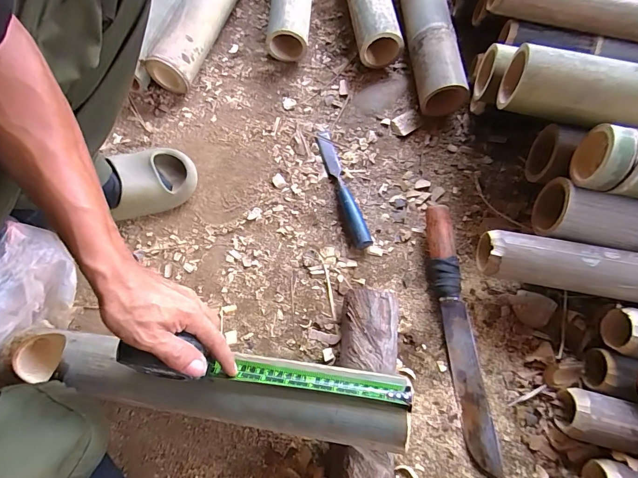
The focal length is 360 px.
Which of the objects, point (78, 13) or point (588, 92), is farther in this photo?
point (588, 92)

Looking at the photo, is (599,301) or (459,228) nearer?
(599,301)

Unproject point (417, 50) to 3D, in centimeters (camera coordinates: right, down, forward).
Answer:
(17.1, -32.9, 63.2)

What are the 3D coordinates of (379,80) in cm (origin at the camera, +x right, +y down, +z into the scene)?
(11.1, -29.4, 66.9)

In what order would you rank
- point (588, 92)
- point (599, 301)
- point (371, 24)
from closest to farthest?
point (588, 92) < point (599, 301) < point (371, 24)

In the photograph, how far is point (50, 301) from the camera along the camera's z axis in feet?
1.643

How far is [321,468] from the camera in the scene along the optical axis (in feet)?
1.442

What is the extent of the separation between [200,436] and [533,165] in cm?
58.9

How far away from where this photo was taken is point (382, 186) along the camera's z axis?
598 millimetres

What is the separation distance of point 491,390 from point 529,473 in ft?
0.315

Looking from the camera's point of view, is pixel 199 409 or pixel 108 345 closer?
pixel 199 409

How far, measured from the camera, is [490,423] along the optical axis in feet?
1.467

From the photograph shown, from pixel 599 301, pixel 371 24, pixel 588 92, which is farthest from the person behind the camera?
pixel 371 24

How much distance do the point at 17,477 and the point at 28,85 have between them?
0.950 feet

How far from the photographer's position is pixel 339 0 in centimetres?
74.3

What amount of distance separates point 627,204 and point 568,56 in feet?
0.622

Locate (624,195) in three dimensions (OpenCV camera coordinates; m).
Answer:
(0.362, -0.052, 0.433)

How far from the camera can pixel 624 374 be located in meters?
0.423

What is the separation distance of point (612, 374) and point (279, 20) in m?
0.712

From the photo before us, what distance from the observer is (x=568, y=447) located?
43.6 centimetres

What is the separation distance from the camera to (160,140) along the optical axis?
0.630 meters

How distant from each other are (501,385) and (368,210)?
0.993ft

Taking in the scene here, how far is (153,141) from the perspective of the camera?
0.629m
